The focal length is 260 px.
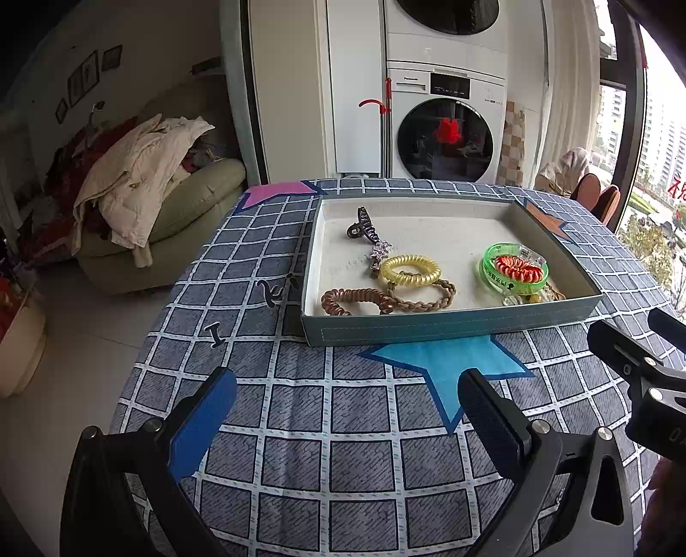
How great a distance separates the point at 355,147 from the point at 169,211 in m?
0.93

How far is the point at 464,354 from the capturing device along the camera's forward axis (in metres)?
0.19

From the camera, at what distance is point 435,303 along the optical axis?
0.708 ft

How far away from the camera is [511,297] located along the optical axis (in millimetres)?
221

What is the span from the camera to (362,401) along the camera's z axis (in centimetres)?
16.7

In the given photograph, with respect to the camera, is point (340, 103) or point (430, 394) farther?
point (340, 103)

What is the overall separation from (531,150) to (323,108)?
1205 mm

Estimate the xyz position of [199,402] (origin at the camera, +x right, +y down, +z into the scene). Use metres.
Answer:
(-0.051, 0.038, 0.076)

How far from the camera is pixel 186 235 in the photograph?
829mm

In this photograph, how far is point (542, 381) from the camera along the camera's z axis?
0.526 ft

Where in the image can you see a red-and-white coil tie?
(519, 268)

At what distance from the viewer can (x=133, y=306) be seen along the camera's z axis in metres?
1.04

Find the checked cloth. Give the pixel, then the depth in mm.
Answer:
(300, 428), 154 mm

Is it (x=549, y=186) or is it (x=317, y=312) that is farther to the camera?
(x=549, y=186)

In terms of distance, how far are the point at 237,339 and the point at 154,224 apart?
86.7cm

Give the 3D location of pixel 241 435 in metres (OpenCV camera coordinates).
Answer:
(-0.070, 0.096, 0.150)

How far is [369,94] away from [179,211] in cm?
98.6

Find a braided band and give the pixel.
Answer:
[428, 298]

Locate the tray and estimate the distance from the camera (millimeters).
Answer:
[450, 327], 187 millimeters

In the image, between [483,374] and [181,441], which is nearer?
[181,441]

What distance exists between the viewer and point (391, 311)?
0.22 metres

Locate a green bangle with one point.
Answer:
(492,277)

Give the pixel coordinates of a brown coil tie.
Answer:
(355, 296)
